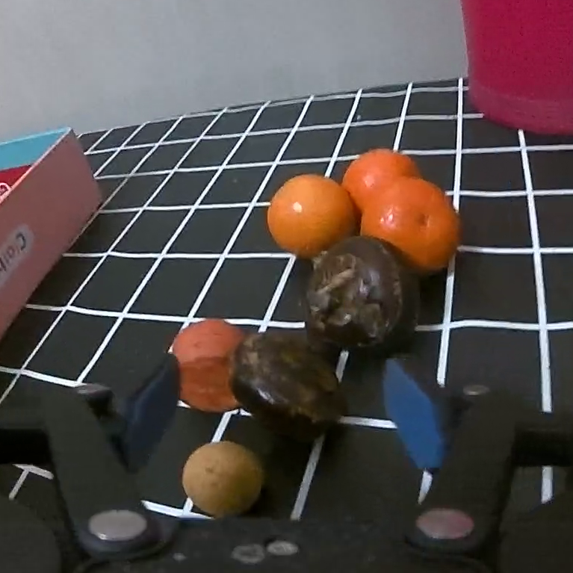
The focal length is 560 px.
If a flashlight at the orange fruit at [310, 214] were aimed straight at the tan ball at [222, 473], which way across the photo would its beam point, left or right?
Left.
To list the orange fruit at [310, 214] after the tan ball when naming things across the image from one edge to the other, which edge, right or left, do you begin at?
Left.
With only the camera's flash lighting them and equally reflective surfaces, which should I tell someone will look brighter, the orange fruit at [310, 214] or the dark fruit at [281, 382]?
The dark fruit.
